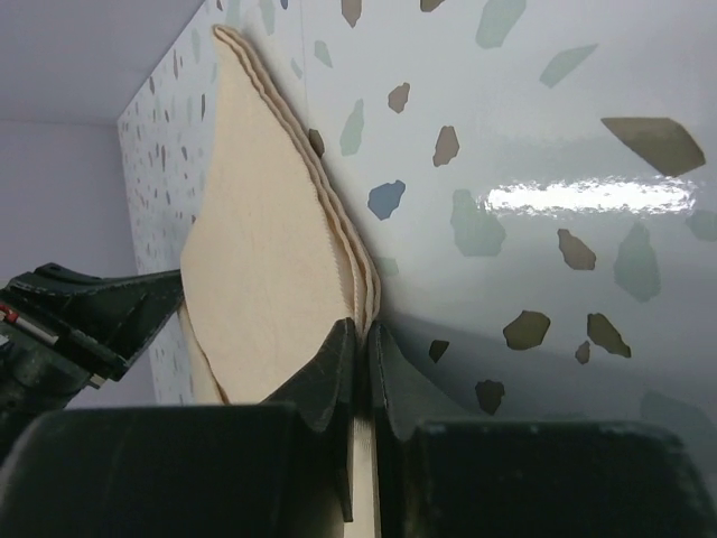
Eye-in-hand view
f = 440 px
The depth of the point at (x=568, y=494) is 3 centimetres.
The point at (x=223, y=316) sits 28 centimetres from the camera.
The point at (x=50, y=299) appears at a camera distance of 31 centimetres.
The distance from the camera to the point at (x=622, y=376) is 9 centimetres.
